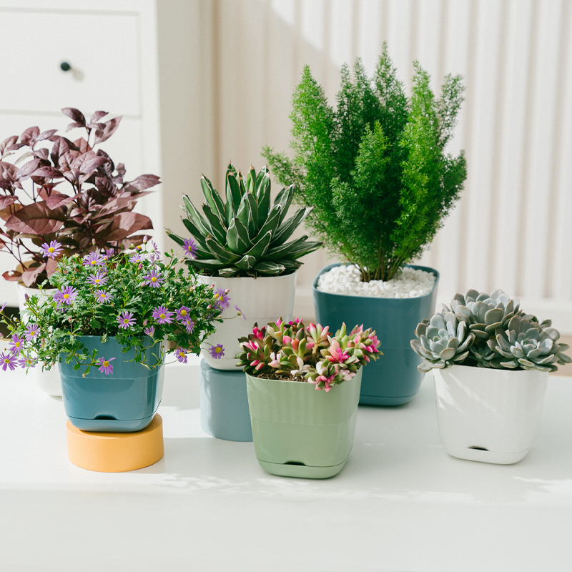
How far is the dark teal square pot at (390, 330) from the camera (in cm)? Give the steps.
Opposite edges: (407, 266), (407, 402)
True size ≈ 16.7 cm
Apparent size = 402 - 266 = 136 px
Focal length ≈ 1480 px
Depth = focal length · true size / apparent size = 1480 · 16.7 / 136 = 181.7 cm
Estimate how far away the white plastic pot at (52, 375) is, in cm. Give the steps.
Opposite edges: (36, 287), (42, 391)
True size ≈ 12.9 cm
Apparent size = √((42 - 36)² + (391 - 287)²) = 104 px
Depth = focal length · true size / apparent size = 1480 · 12.9 / 104 = 183.6 cm
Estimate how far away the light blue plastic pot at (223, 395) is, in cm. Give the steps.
Opposite edges: (202, 359), (252, 441)
True size ≈ 11.2 cm
Apparent size = √((252 - 202)² + (441 - 359)²) = 96 px
Depth = focal length · true size / apparent size = 1480 · 11.2 / 96 = 172.7 cm
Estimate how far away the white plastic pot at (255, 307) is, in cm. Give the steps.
Opposite edges: (239, 277), (239, 370)
True size ≈ 10.8 cm
Apparent size = 370 - 277 = 93 px
Depth = focal length · true size / apparent size = 1480 · 10.8 / 93 = 171.9 cm
